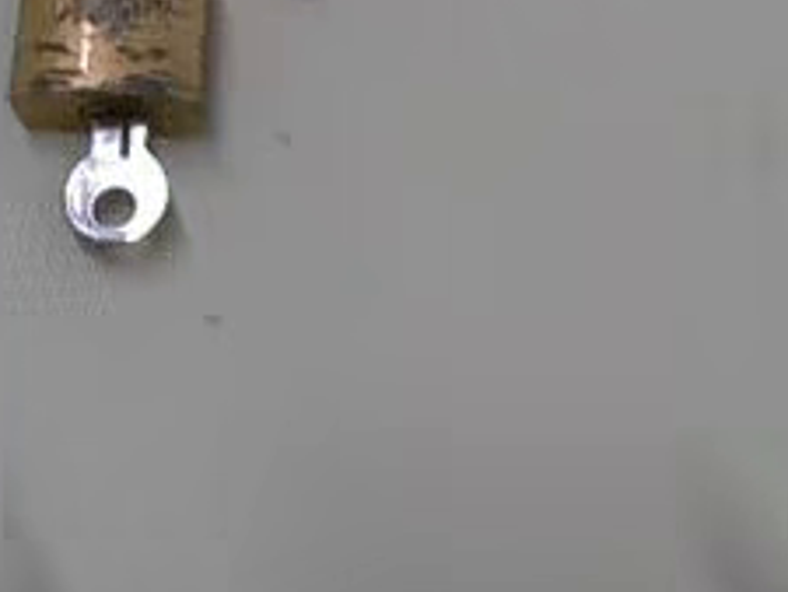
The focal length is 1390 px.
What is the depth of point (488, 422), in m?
0.16
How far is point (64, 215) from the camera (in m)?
0.17
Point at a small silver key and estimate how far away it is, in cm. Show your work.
Pixel: (117, 183)
Edge pixels: (117, 127), (117, 243)
Size in the image = 243 - 127 = 116 px
True size: about 1.4 cm
Distance from the camera = focal length * true size / size in the image = 1390 * 1.4 / 116 = 16.8 cm
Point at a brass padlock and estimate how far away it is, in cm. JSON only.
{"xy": [117, 36], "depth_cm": 16.4}
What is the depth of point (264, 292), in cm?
16.3
